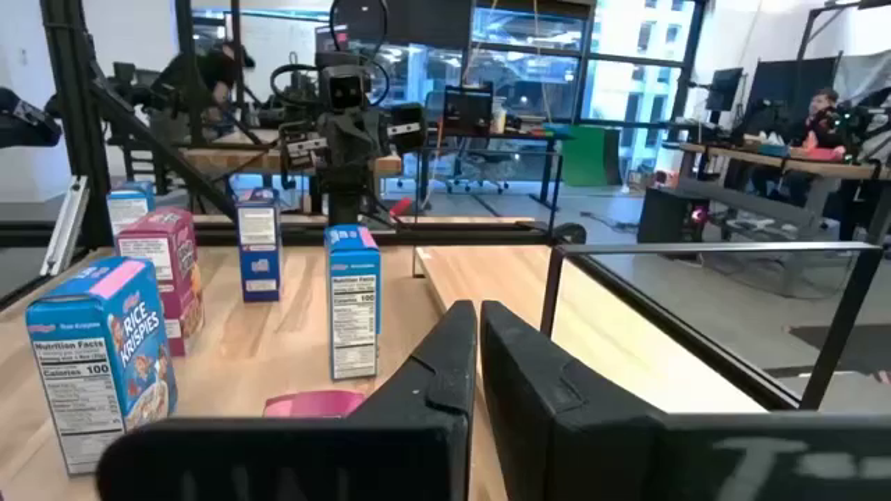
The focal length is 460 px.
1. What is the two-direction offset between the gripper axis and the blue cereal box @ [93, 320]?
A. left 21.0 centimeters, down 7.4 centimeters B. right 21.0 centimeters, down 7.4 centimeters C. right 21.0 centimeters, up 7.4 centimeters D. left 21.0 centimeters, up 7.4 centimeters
A. left 21.0 centimeters, down 7.4 centimeters
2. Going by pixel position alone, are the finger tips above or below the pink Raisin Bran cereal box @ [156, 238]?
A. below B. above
A. below
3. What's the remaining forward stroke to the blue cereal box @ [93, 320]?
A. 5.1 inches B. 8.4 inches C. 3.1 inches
A. 5.1 inches
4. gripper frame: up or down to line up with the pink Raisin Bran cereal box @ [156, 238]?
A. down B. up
A. down
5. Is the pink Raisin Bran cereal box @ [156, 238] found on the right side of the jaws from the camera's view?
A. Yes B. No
B. No
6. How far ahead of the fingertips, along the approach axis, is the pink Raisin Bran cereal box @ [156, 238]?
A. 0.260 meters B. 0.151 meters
A. 0.260 meters
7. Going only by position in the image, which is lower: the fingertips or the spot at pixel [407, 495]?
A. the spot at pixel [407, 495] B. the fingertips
A. the spot at pixel [407, 495]
